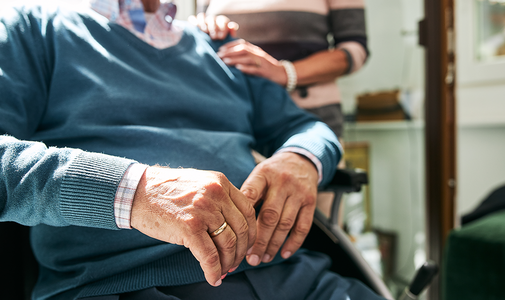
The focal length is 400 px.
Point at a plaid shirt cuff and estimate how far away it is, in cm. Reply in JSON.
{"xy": [127, 194], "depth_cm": 42.6}
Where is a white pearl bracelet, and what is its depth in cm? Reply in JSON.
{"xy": [290, 75], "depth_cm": 85.3}
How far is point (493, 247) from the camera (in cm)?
85.6
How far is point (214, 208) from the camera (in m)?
0.42
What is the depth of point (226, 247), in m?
0.43
